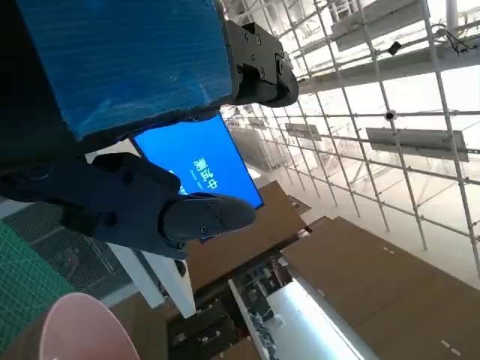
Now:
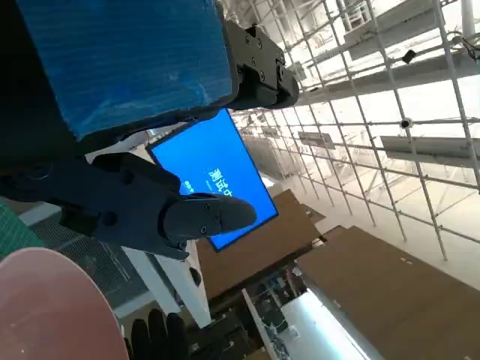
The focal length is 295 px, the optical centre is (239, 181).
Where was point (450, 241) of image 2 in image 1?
[430, 231]
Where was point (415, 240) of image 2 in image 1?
[398, 230]
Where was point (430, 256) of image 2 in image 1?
[411, 245]
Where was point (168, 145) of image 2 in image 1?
[151, 135]
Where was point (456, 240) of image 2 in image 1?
[436, 230]
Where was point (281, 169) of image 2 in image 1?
[268, 160]
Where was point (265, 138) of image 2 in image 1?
[252, 129]
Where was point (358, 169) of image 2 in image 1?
[344, 161]
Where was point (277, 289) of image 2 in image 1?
[263, 279]
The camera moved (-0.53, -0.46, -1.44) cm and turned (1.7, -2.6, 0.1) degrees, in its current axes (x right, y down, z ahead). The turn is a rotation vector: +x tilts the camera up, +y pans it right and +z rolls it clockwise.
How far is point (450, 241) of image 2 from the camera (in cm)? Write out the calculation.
Match in image 1: (430, 231)
Lens distortion: small
Without the rotation = (430, 231) rotated by (-1.7, 2.6, -0.1) degrees = (451, 241)
Parallax in x = 451 - 450 = 1 px, too small to triangulate
Depth by eye ≈ 319.4 cm
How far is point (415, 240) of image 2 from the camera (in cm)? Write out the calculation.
Match in image 1: (398, 230)
Lens distortion: small
Without the rotation = (398, 230) rotated by (-1.7, 2.6, -0.1) degrees = (417, 240)
Parallax in x = 417 - 415 = 2 px, too small to triangulate
Depth by eye ≈ 344.1 cm
